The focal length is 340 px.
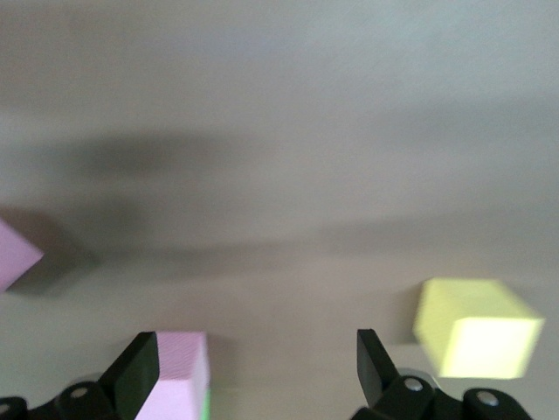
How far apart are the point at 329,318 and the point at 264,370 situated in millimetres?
89

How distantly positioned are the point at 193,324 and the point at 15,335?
169 mm

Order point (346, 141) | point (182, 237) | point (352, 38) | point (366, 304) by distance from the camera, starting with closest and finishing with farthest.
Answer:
point (352, 38), point (346, 141), point (182, 237), point (366, 304)

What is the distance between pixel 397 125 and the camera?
0.263 metres

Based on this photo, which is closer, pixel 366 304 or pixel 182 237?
pixel 182 237

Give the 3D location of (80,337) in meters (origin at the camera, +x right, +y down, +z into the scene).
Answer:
(-0.194, 0.121, 0.323)

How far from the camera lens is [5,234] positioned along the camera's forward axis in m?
0.272

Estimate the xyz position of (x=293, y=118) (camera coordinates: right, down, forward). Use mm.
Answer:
(9, -71, 258)

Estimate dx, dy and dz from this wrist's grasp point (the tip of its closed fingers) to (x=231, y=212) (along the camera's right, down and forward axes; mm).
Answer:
(-31, -59, 119)

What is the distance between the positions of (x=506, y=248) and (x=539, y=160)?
81 mm

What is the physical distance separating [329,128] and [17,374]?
38.3cm

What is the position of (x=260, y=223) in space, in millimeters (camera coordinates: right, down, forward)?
(-18, 10, 287)

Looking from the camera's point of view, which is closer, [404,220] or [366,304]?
[404,220]

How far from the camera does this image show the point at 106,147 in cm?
26.0

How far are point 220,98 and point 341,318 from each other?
226 mm

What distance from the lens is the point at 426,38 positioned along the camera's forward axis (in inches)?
9.53

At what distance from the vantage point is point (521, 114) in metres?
0.263

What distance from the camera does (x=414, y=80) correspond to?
25.2 cm

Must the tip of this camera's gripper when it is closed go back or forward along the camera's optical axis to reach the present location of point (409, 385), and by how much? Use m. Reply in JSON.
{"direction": "back", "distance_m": 0.060}

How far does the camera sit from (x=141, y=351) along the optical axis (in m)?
0.131

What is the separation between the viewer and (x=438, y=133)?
0.874ft

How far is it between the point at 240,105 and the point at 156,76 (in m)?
0.064

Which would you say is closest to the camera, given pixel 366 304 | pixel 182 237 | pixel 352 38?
pixel 352 38

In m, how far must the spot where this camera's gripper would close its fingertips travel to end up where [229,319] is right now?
0.167

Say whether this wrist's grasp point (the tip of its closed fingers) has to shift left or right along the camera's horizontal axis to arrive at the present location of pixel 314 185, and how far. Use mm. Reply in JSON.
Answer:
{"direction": "right", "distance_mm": 37}

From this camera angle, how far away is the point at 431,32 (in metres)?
0.241
